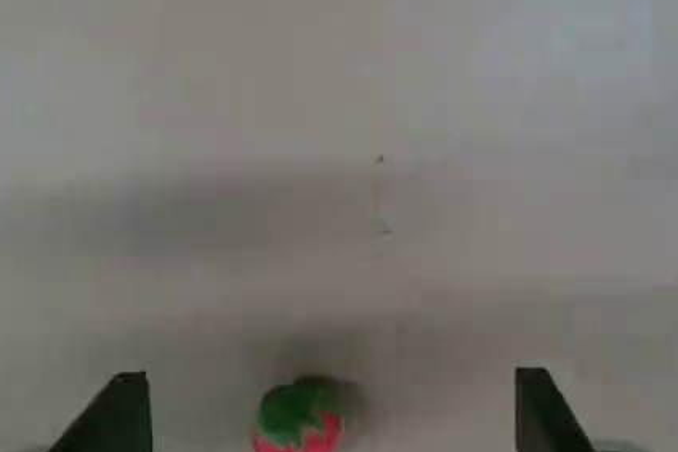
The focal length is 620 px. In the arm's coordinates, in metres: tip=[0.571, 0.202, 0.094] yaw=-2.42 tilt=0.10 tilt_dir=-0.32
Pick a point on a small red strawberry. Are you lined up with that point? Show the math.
Small red strawberry: at (297, 433)
Spot straight below the gripper: (363, 289)
Gap right in the image ≈ -0.023 m
Gap up in the image ≈ -0.048 m
Image right, in the arm's axes = (cos(yaw), sin(yaw)) = (cos(-2.42), sin(-2.42)) = (-0.751, -0.661)
Image up, in the arm's axes = (-sin(yaw), cos(yaw)) = (0.661, -0.751)
Move = gap right × image right + gap up × image up = -0.023 × (-0.751, -0.661) + (-0.048) × (0.661, -0.751) = (-0.014, 0.051) m
Target = tip + move = (0.571, 0.202) + (-0.014, 0.051) = (0.557, 0.253) m
Length of the move = √((-0.014)² + 0.051²) = 0.053 m
Lined up (within 0.02 m)? 0.053 ≥ 0.02, so no
